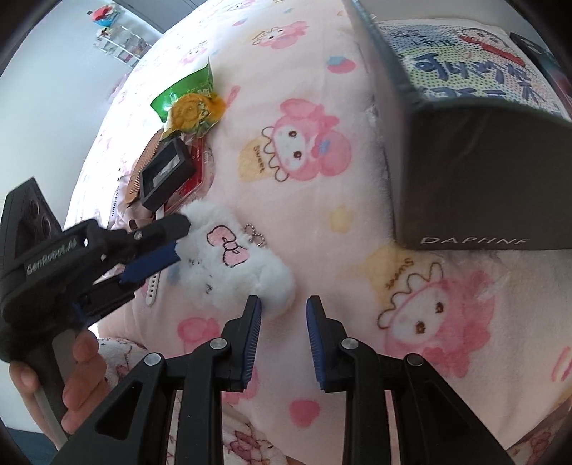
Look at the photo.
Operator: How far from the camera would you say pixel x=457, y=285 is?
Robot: About 9.3 centimeters
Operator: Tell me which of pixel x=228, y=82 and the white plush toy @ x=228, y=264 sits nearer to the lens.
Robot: The white plush toy @ x=228, y=264
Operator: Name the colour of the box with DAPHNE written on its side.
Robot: Black
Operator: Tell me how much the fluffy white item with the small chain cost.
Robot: The photo can't show what the fluffy white item cost, so I can't tell.
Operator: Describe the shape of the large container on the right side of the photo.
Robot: Rectangular, like a box
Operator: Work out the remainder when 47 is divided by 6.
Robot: 5
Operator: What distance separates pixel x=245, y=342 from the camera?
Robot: About 8.1 centimeters
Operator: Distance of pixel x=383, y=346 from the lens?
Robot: About 9.8 centimeters
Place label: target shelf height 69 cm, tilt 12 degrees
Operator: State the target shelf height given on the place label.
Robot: 69 cm
